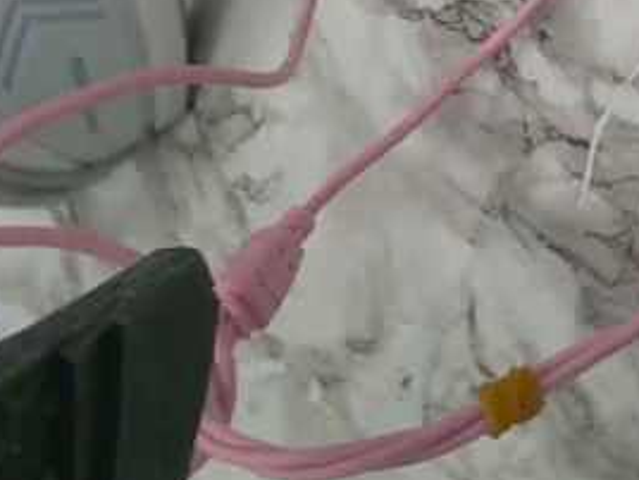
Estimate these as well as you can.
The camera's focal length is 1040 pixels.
Quick one: depth of pixel <325, 99> (centimeters)?
It's about 34.9 centimetres away.
Which one is more in the foreground, pixel <170, 58> or pixel <480, 223>?
The nearer one is pixel <480, 223>.
I'd like the distance from the camera to pixel <466, 206>. (in centimeters)
Roughly 28.9 centimetres from the viewpoint.
Which has the lower depth value, pixel <87, 25> or pixel <385, 388>?
Pixel <385, 388> is closest.
what depth is pixel <499, 46> at
(in centimeters)
Its depth is about 28.0 centimetres.
